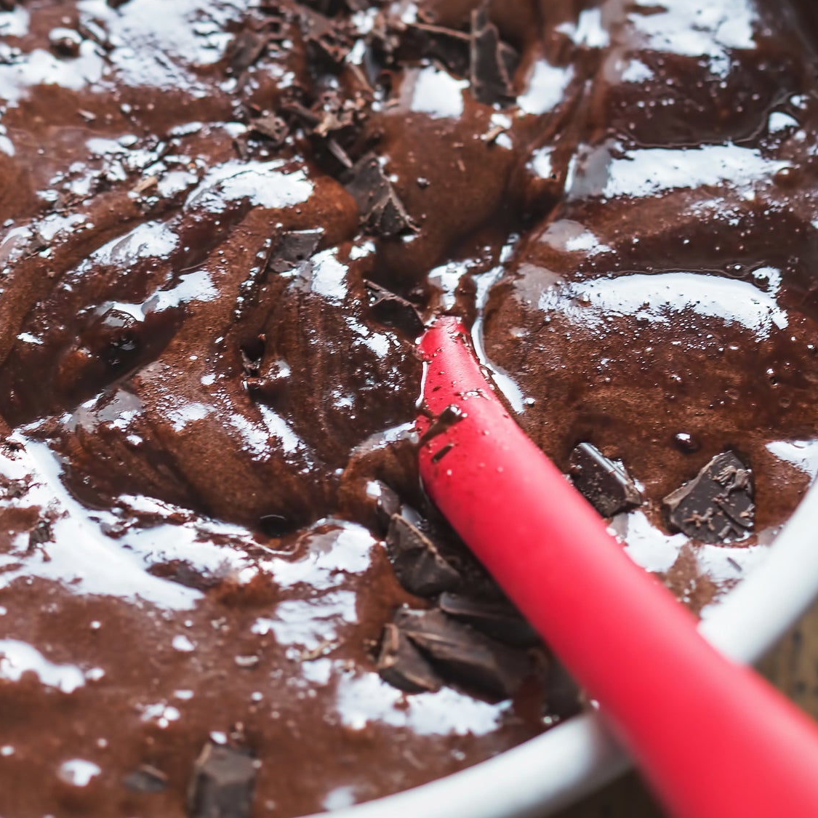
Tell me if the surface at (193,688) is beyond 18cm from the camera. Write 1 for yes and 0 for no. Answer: 1
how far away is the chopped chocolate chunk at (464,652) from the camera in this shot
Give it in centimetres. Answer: About 32.3cm from the camera.
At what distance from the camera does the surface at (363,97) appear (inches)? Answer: Somewhere near 14.3in.
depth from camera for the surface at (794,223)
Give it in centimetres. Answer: Close to 35.7cm.
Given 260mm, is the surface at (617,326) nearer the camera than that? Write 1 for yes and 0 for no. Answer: 0
